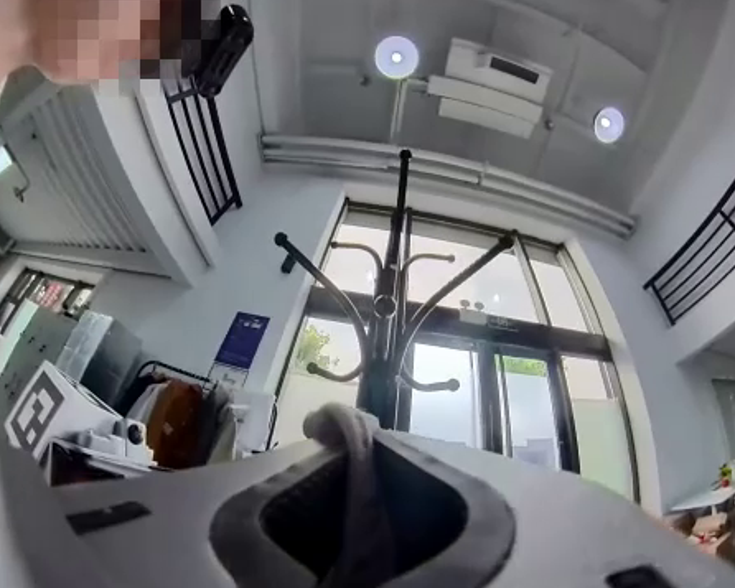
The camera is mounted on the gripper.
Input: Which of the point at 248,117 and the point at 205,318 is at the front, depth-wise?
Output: the point at 205,318
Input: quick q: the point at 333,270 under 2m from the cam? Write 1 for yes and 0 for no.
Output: 0
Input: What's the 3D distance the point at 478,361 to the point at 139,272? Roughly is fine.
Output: around 3.5m
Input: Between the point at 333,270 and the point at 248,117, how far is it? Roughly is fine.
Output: around 2.3m
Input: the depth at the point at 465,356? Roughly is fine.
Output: around 2.1m
